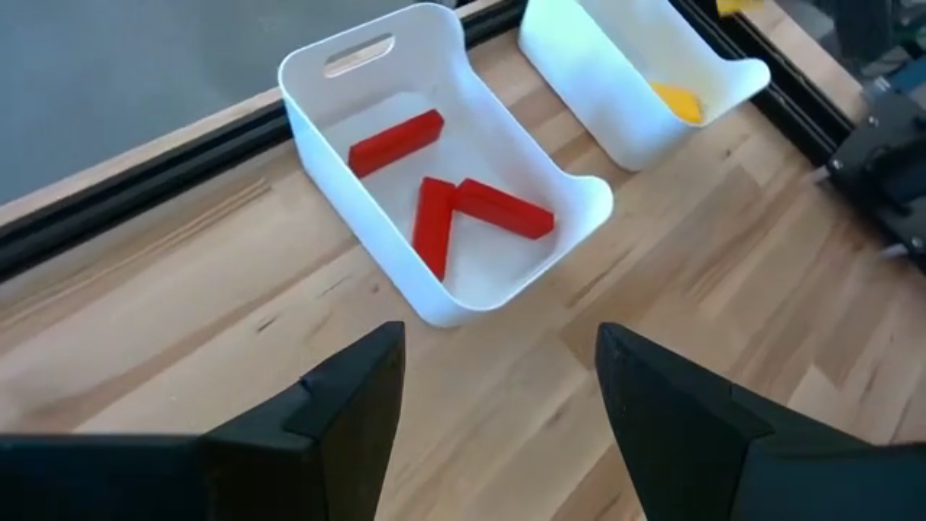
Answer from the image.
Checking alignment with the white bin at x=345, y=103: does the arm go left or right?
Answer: left
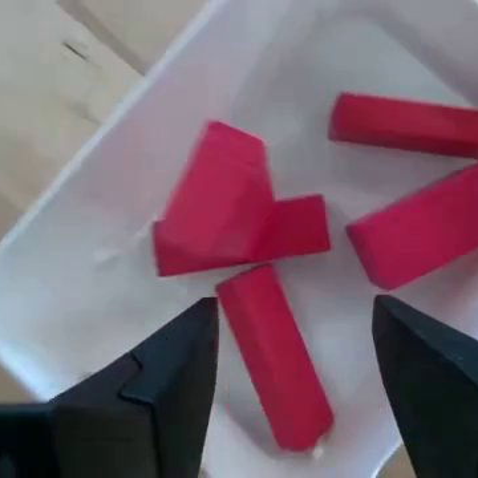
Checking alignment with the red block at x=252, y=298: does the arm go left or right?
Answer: left
